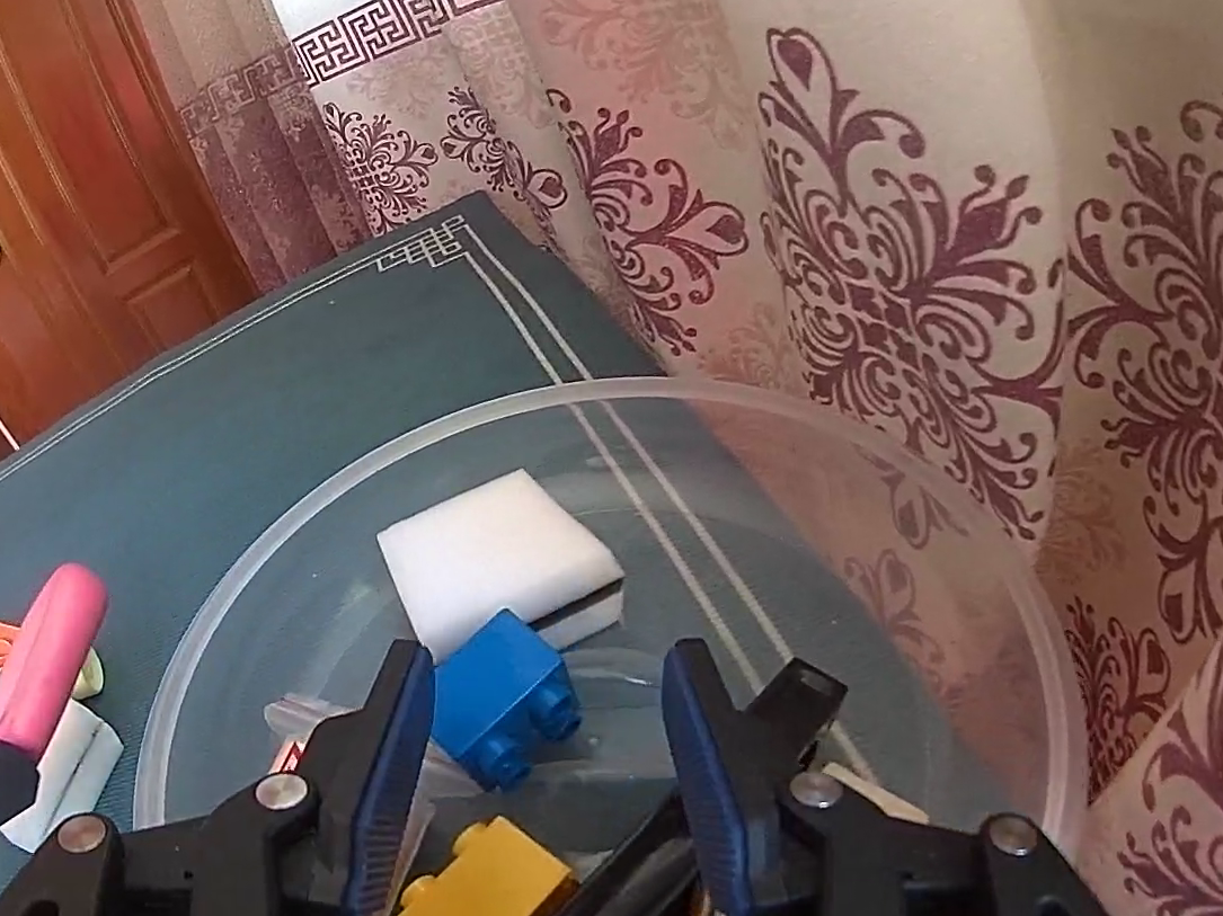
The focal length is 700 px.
<question>Can you tell me which is farther away, the blue brick at (502, 702) or the brown panelled wooden door?</question>
<answer>the brown panelled wooden door</answer>
<question>What's the camera depth reading for the yellow brick at (487, 905)?</question>
<answer>approximately 11.2 centimetres</answer>
<question>I'm about to grab the blue brick at (502, 702). How wide is it?</question>
<answer>approximately 3.2 centimetres</answer>
